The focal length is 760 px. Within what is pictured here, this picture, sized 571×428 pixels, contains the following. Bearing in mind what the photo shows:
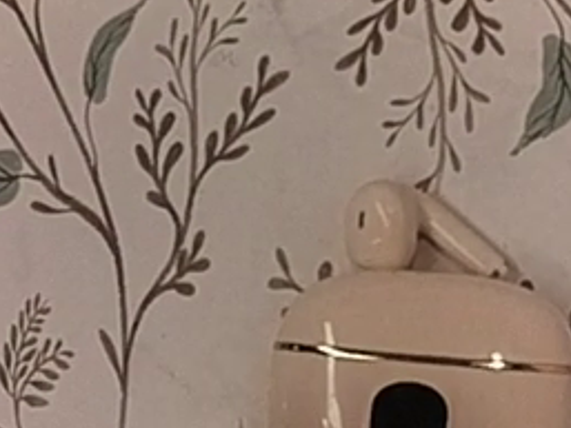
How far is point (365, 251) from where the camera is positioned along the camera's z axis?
0.452 ft

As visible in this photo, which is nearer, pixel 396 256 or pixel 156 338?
pixel 396 256

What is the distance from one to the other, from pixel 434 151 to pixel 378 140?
0.012 m

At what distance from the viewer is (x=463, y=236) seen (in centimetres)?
14.0

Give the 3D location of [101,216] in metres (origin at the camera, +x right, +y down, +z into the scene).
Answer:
(-0.042, 0.001, 0.169)

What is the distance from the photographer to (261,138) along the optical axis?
0.529 feet

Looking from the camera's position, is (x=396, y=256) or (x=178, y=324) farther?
(x=178, y=324)

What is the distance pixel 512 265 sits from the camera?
13.9cm

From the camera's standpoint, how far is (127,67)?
17.6cm

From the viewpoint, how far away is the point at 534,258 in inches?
5.44

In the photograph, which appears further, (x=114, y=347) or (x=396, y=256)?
(x=114, y=347)

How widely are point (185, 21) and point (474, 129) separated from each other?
0.073 meters

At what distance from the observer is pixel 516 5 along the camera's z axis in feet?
0.493

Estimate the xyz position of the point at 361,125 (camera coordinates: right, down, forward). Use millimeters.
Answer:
(16, -18, 155)

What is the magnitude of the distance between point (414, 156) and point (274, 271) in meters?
0.037

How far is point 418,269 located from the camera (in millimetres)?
143

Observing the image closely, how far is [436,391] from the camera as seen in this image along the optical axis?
0.380 ft

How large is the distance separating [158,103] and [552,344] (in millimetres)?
102

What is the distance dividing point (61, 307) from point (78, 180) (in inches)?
1.16

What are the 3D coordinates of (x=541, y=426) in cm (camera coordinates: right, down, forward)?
(4.0, 3.5, 11.4)
